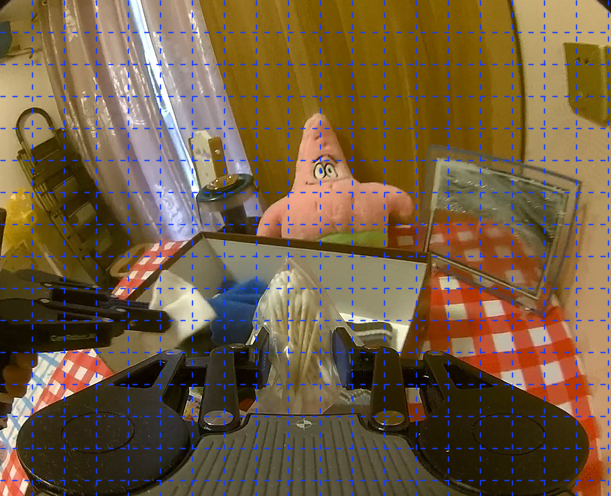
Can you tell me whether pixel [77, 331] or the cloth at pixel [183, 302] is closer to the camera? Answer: pixel [77, 331]
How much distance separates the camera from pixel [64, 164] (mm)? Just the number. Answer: 1604
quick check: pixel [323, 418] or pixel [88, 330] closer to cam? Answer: pixel [323, 418]
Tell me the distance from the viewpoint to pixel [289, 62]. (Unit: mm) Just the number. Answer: 404
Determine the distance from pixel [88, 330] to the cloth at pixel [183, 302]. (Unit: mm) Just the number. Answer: 101
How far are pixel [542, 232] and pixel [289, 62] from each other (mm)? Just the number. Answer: 438
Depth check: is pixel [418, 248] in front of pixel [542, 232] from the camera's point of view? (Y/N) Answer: N
